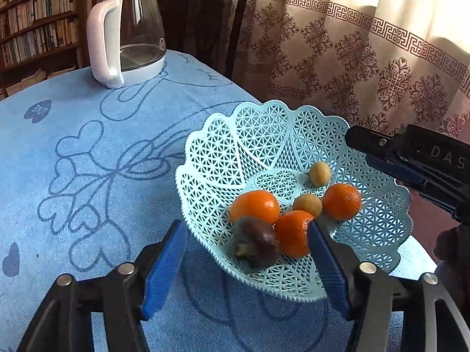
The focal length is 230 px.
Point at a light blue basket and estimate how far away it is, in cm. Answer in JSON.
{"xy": [266, 147], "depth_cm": 26.0}
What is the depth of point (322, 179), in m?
0.23
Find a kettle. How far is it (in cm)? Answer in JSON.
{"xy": [125, 31], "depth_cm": 29.5}
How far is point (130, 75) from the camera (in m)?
0.34
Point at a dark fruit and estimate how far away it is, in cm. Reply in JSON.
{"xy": [254, 244], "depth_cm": 15.0}
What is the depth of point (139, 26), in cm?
30.9
